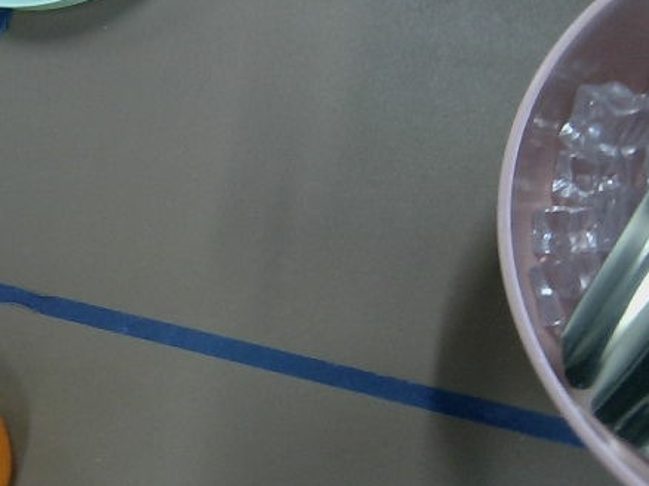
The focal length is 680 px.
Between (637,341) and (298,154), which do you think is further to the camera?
(298,154)

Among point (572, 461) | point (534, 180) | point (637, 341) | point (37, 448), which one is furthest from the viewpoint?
point (37, 448)

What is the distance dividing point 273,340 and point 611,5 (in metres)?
0.19

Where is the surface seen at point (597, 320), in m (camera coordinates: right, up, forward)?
(0.090, -0.026, 0.235)

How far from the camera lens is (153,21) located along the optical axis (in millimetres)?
341

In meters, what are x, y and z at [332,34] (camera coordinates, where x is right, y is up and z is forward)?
(0.004, 0.101, 0.330)

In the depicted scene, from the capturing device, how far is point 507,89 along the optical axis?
31.7 centimetres

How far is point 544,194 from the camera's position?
0.890 feet

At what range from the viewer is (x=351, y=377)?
304mm

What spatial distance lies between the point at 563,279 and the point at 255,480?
155 millimetres

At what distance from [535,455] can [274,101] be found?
0.19 meters

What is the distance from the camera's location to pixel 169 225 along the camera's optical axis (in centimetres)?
32.3

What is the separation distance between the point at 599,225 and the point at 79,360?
0.767ft

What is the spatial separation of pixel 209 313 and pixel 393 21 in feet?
0.54

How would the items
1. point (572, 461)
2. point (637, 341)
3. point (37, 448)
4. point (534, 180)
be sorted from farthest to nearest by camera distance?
point (37, 448)
point (572, 461)
point (534, 180)
point (637, 341)

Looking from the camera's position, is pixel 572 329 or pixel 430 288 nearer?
pixel 572 329

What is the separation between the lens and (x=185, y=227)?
32.3 centimetres

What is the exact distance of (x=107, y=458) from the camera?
0.31 meters

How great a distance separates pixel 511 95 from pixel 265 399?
0.579 ft

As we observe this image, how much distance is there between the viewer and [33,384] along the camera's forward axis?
31.9 cm

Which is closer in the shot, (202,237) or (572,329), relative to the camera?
(572,329)

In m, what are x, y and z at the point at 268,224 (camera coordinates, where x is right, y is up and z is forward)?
(-0.026, 0.009, 0.319)

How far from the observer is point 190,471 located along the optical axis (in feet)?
1.00
